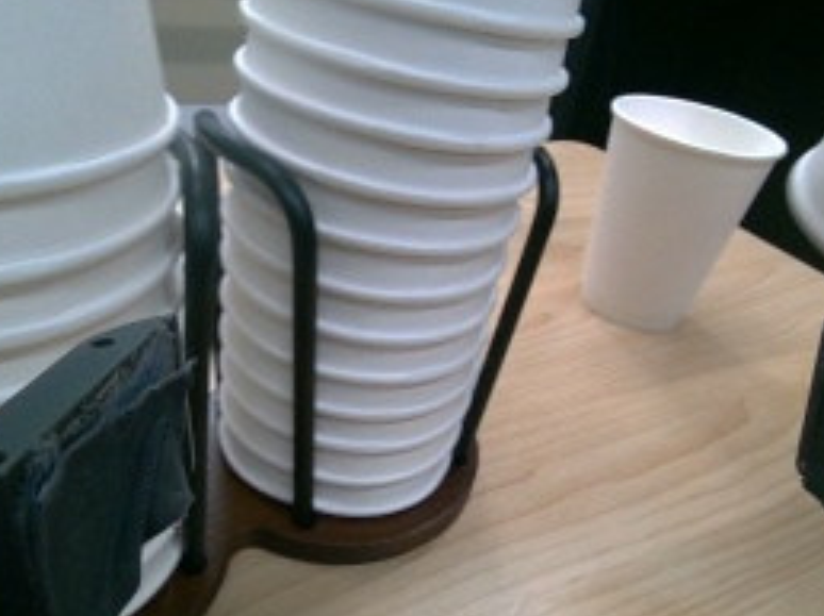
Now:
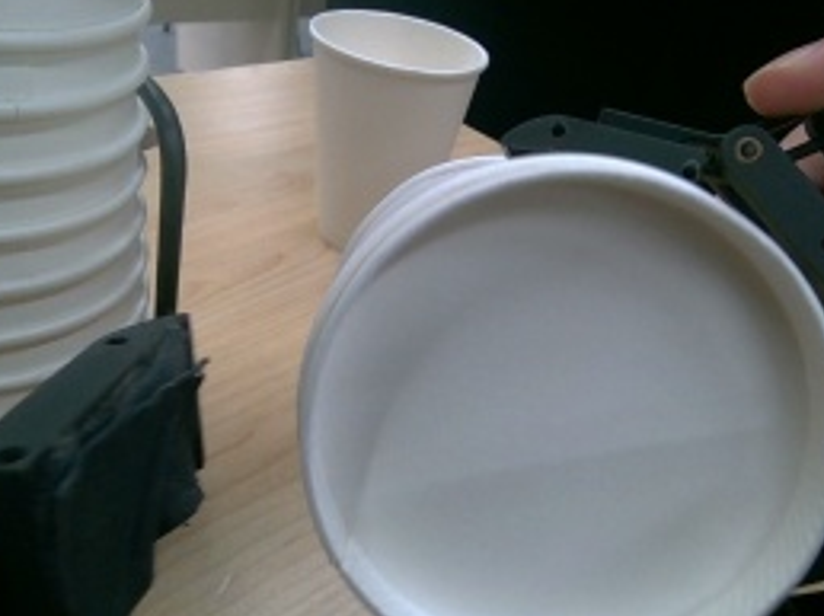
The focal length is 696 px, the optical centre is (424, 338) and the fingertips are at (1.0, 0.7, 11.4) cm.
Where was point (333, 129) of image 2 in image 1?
[620, 201]
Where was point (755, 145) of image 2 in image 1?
out of view
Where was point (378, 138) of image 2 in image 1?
[666, 213]
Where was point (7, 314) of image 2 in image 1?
[408, 318]
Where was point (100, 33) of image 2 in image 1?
[545, 89]
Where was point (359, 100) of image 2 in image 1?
[654, 175]
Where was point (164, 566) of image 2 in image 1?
[458, 578]
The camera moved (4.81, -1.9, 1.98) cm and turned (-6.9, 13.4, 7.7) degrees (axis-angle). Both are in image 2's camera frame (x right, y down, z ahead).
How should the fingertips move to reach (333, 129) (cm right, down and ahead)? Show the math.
Same point in image 1: (620, 201)
Lens distortion: small
Corrected for the turn = (620, 201) rotated by (6.9, -13.4, -7.7) degrees = (431, 103)
Shift in x = 431 - 333 = 98 px
Pixels from centre = 431 - 424 = 7 px
Depth = (focal length * move right - pixels from centre * move ahead) / shift = (696 * 4.81 - 7 * 1.98) / 98 = (3347.76 - 13.86) / 98 = 3333.9 / 98 = 34.0 cm
Right of the camera = (x - centre x) * depth / focal length = (333 - 424) * 34.0 / 696 = -4.4 cm
Down from the camera = (y - centre y) * depth / focal length = (129 - 338) * 34.0 / 696 = -10.2 cm
From the fingertips = (right, down, depth) - fingertips = (-4.4, -10.2, 34.0) - (1.0, 0.7, 11.4) = (-5.4, -10.9, 22.6) cm
If I closed now, would that point be between the fingertips? no
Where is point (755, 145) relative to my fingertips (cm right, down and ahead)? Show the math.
Same point in image 1: out of view, so can't triangulate
Depth ≈ 12.9 cm
Right of the camera = (x - centre x) * depth / focal length = (755 - 424) * 12.9 / 696 = 6.1 cm
Down from the camera = (y - centre y) * depth / focal length = (145 - 338) * 12.9 / 696 = -3.6 cm
From the fingertips = (right, down, depth) - fingertips = (6.1, -3.6, 12.9) - (1.0, 0.7, 11.4) = (5.1, -4.3, 1.5) cm
If I closed now, would that point be between the fingertips? no
